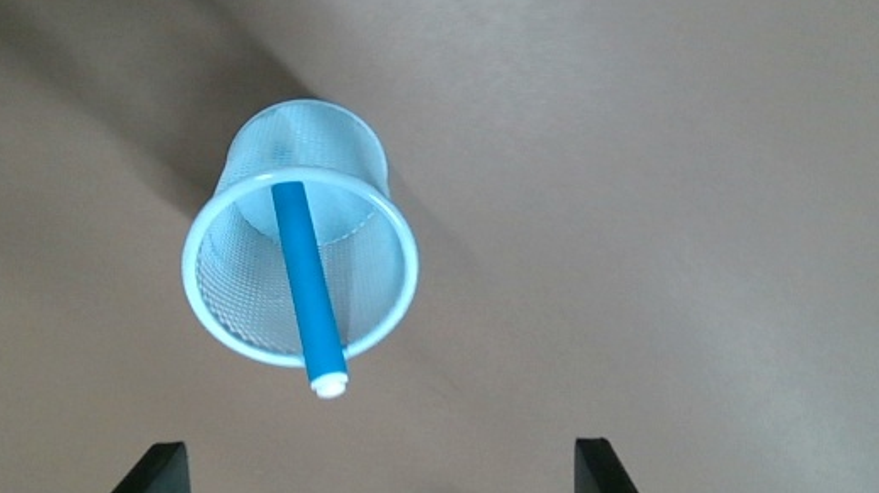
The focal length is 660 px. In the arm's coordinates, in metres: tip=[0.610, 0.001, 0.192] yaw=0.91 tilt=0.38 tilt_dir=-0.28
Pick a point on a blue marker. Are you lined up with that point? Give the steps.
Blue marker: pixel (307, 290)
Spot straight below the gripper: (343, 165)
Gap right in the picture ≈ -0.021 m
Gap up in the picture ≈ -0.019 m
Picture right, in the arm's axes = (cos(yaw), sin(yaw)) = (cos(0.91), sin(0.91)) = (0.614, 0.790)
Picture up, in the arm's axes = (-sin(yaw), cos(yaw)) = (-0.790, 0.614)
Move = gap right · picture right + gap up · picture up = -0.021 · (0.614, 0.790) + (-0.019) · (-0.790, 0.614) = (0.002, -0.028) m
Target = tip + move = (0.610, 0.001) + (0.002, -0.028) = (0.612, -0.027) m
Distance to move = √(0.002² + (-0.028)²) = 0.028 m
Lined up (within 0.02 m)? 0.028 ≥ 0.02, so no
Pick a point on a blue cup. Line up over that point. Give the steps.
Blue cup: pixel (371, 290)
Spot straight below the gripper: (343, 165)
Gap right in the picture ≈ 0.006 m
Gap up in the picture ≈ -0.031 m
Picture right, in the arm's axes = (cos(yaw), sin(yaw)) = (cos(0.91), sin(0.91)) = (0.614, 0.790)
Picture up, in the arm's axes = (-sin(yaw), cos(yaw)) = (-0.790, 0.614)
Move = gap right · picture right + gap up · picture up = 0.006 · (0.614, 0.790) + (-0.031) · (-0.790, 0.614) = (0.028, -0.014) m
Target = tip + move = (0.610, 0.001) + (0.028, -0.014) = (0.638, -0.013) m
Distance to move = √(0.028² + (-0.014)²) = 0.031 m
Lined up already (within 0.02 m)? 0.031 ≥ 0.02, so no
